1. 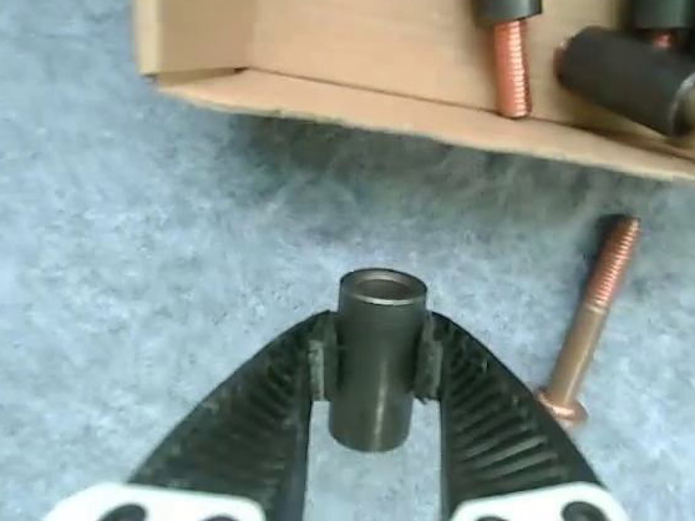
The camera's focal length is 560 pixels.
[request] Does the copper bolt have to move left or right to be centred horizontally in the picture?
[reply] Left
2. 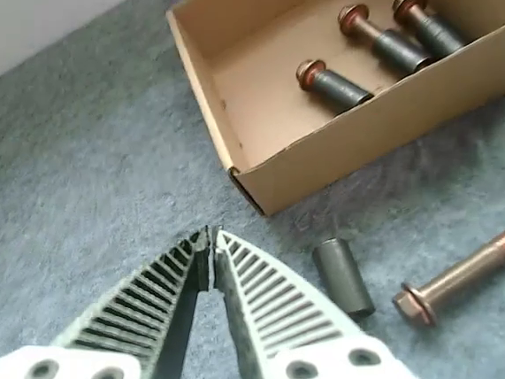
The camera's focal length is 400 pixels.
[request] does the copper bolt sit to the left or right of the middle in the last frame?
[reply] Right
